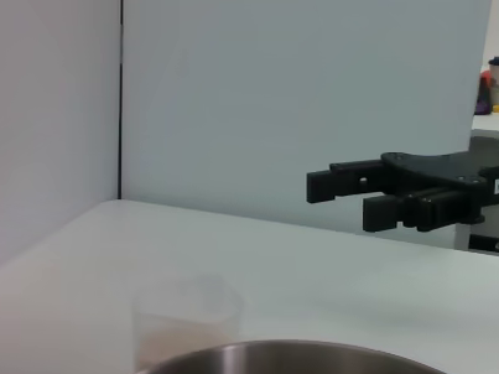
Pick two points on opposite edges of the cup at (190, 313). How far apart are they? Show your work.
Real size ~ 7.5 cm
Endpoints: (134, 331), (240, 298)
Size in the image = sqrt((240 - 134)**2 + (331 - 298)**2) = 111 px
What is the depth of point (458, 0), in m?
0.785
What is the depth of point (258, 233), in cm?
83.4
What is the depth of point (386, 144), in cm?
84.1
